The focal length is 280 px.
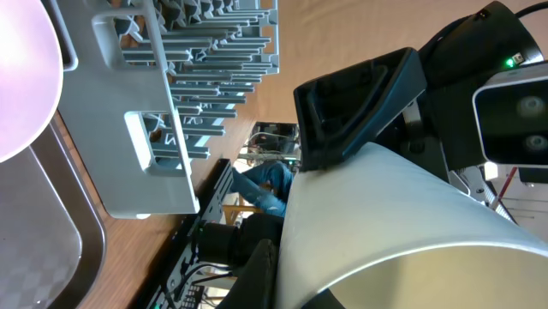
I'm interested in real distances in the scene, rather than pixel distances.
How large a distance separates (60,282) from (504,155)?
336mm

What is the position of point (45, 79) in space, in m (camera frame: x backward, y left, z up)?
(-0.172, 0.144, 0.047)

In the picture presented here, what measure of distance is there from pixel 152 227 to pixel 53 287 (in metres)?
0.142

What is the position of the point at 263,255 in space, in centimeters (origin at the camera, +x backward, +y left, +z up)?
(-7.8, 0.4, -2.8)

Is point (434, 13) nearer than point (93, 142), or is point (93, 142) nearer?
point (93, 142)

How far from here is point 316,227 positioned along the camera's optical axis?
0.250ft

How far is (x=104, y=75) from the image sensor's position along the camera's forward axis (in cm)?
20.9

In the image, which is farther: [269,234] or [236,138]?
[236,138]

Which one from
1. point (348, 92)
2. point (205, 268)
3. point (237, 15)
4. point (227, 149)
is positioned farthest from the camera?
point (227, 149)

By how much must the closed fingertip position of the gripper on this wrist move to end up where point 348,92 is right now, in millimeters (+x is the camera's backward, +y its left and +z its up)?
(-41, -36, 64)

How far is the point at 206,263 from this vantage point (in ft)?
1.489

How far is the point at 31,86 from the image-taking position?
170 millimetres

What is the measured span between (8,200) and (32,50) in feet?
0.350

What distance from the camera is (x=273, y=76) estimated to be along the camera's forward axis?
2.792ft

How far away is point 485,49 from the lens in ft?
0.576

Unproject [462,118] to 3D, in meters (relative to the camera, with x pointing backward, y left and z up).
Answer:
(-0.149, -0.101, 0.019)

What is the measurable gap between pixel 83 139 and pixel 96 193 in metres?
0.064

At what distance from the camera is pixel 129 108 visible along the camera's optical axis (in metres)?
0.222

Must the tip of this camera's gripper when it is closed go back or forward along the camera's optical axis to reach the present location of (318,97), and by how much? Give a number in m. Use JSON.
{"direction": "forward", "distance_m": 0.045}

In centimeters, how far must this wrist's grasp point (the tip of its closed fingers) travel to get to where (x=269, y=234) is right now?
32.1

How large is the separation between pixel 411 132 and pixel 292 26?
0.701 meters

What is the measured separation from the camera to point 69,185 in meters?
0.234

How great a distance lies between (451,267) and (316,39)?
0.769 meters

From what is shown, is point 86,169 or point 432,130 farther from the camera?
point 86,169

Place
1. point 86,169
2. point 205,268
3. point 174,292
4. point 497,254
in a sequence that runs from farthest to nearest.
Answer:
point 205,268, point 174,292, point 86,169, point 497,254

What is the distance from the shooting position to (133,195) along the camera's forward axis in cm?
27.1

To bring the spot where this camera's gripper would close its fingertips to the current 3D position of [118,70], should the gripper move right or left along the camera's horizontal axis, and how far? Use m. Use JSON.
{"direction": "left", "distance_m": 0.117}
